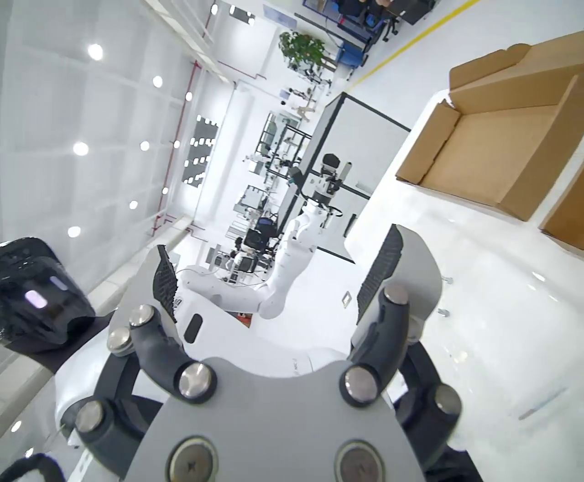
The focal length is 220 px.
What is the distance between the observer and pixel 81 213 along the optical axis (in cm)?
358.9

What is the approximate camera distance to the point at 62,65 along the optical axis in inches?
94.10

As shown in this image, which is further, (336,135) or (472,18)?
(472,18)

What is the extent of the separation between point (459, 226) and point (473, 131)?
0.24 meters

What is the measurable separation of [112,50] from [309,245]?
170.92 inches

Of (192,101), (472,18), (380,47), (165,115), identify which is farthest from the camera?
(192,101)

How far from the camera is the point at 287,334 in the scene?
12.001 feet

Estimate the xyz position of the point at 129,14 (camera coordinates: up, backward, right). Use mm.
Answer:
(3264, -2890, -2227)

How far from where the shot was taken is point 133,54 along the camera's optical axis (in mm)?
3286

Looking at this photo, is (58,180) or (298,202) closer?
(298,202)

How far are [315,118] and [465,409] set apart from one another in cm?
594.1

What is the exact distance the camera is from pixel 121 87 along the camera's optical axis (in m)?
3.34

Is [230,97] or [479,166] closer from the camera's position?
[479,166]

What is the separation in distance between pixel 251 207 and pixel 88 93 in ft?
11.10

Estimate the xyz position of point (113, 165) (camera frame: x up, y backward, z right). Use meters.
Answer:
(1.287, -3.877, -3.052)

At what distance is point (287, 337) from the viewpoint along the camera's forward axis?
3596mm

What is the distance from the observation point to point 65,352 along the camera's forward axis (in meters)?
0.37

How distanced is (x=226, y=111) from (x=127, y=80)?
7.826 ft

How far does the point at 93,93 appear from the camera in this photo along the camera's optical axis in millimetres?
2953

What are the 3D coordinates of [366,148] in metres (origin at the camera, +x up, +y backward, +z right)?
(0.437, -1.065, 0.413)

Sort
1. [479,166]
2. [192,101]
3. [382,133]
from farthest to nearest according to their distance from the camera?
1. [192,101]
2. [382,133]
3. [479,166]

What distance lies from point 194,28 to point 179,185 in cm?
349.9

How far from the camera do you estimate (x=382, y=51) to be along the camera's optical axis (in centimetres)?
370.0
